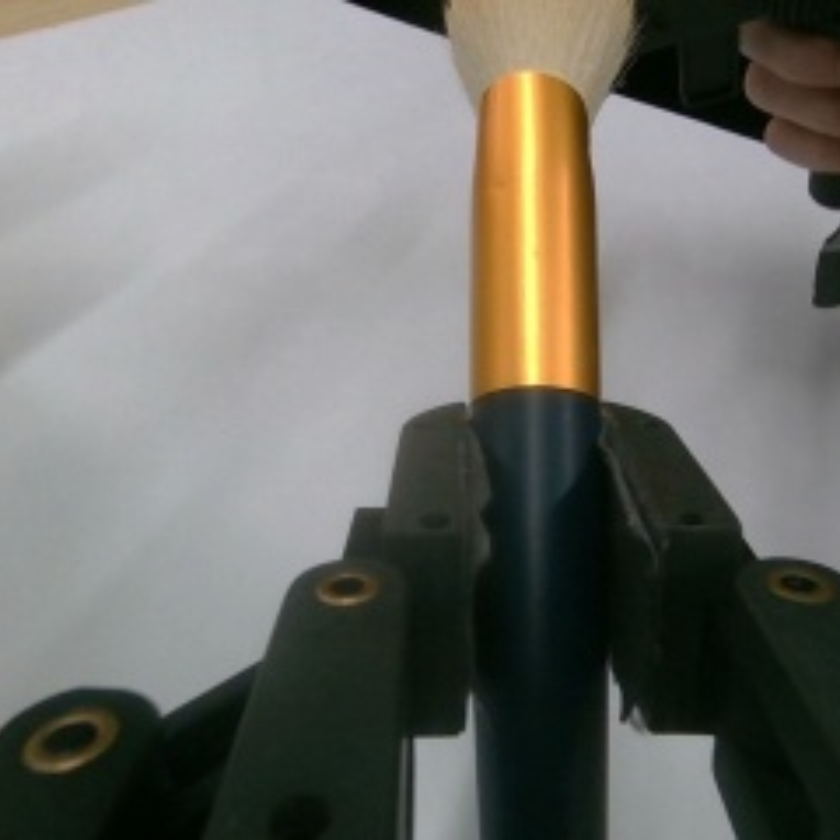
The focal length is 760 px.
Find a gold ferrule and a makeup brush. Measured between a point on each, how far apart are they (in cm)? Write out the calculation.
Gold ferrule: pixel (533, 341), depth ≈ 8.4 cm
Makeup brush: pixel (537, 47), depth ≈ 9.3 cm
Offset across the image ≈ 3.7 cm
Depth offset = 9.3 − 8.4 = 0.9 cm
Distance = √(offset across the image² + depth offset²) = √(3.7² + 0.9²) = 3.8 cm
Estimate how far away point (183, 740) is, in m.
0.062
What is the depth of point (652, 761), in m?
0.182
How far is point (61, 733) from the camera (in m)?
0.057
